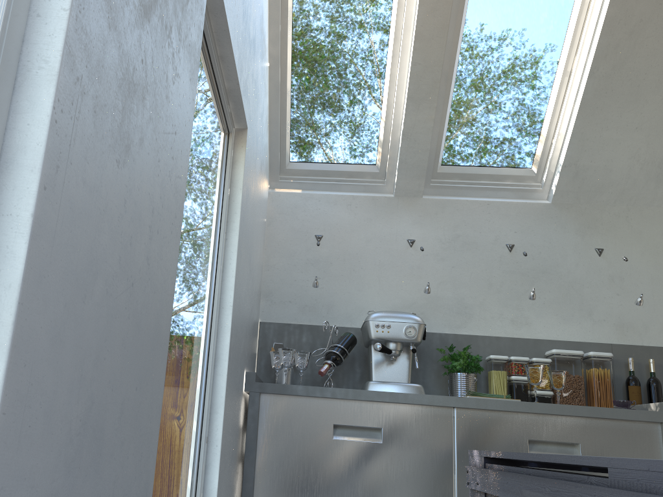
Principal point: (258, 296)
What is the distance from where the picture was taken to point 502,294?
3.46 meters

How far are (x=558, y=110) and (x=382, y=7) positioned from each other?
123cm

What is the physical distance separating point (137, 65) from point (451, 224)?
9.67ft

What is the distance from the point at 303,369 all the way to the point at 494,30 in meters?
2.23

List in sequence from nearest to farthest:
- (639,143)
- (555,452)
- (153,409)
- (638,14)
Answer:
1. (153,409)
2. (555,452)
3. (638,14)
4. (639,143)

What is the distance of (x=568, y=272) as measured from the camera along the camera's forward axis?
11.4 feet

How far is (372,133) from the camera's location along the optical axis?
3.64 m

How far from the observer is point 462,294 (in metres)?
3.48

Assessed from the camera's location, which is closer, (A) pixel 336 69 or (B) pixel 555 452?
(B) pixel 555 452

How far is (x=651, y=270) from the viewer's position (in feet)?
11.2

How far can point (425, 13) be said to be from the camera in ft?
10.1

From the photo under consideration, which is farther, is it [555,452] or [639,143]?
[639,143]

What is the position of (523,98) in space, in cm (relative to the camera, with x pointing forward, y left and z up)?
(342, -159, 120)

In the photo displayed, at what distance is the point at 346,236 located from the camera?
3626 millimetres

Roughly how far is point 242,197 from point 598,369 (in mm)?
2251

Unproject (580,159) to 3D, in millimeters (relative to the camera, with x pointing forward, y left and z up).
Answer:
(3413, -1931, 828)

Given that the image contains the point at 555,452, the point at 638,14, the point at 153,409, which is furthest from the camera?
the point at 638,14

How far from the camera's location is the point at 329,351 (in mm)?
3087

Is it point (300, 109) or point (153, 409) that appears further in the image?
point (300, 109)

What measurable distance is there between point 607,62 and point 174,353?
2.98 metres

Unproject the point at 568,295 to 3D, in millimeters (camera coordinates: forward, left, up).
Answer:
(3426, -1855, 8)

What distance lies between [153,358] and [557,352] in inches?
109

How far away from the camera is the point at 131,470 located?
1092mm
